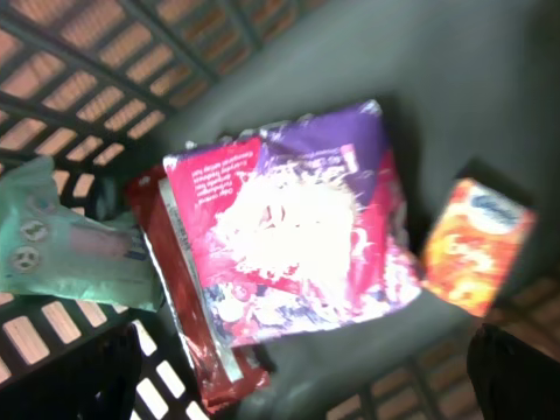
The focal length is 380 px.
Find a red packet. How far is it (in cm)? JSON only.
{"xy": [231, 377], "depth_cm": 26.4}
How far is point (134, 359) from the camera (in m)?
0.09
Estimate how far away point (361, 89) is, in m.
0.26
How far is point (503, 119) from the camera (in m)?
0.25
